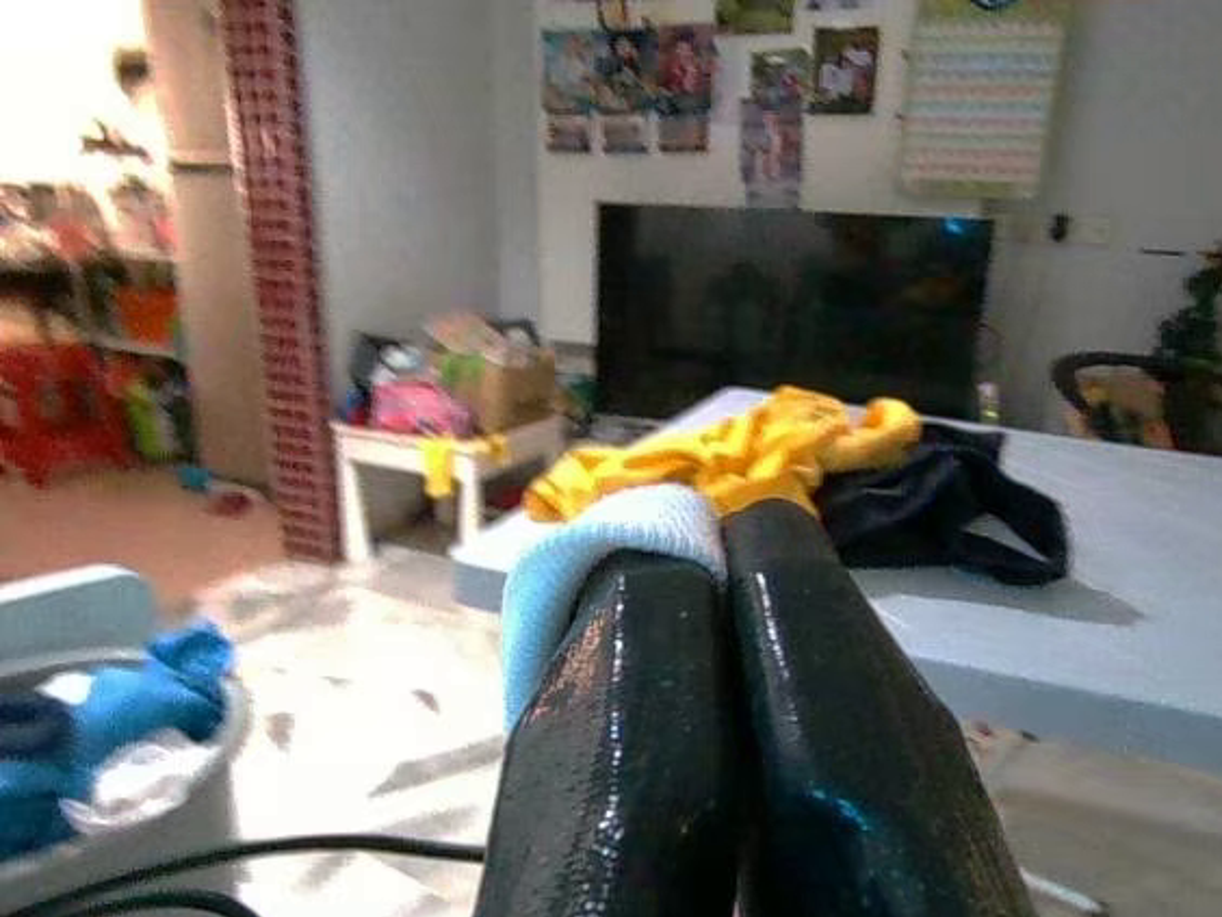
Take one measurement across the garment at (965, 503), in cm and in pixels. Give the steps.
Actual span ≈ 20.5 cm
Edge pixels: (821, 487), (1060, 514)
Apparent span = sqrt((1060 - 821)^2 + (514 - 487)^2) = 241 px
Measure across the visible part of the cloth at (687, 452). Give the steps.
Actual span ≈ 35.6 cm
Edge pixels: (564, 457), (911, 444)
Apparent span = sqrt((911 - 564)^2 + (457 - 444)^2) = 347 px
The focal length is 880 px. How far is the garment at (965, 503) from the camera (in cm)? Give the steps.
Distance = focal length * actual span / apparent span = 880 * 20.5 / 241 = 74.9 cm
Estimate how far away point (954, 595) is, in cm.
72.4
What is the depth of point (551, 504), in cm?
87.2
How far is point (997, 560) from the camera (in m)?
0.759
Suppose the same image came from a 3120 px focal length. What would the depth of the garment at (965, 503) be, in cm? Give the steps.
Distance = focal length * actual span / apparent span = 3120 * 20.5 / 241 = 265.4 cm
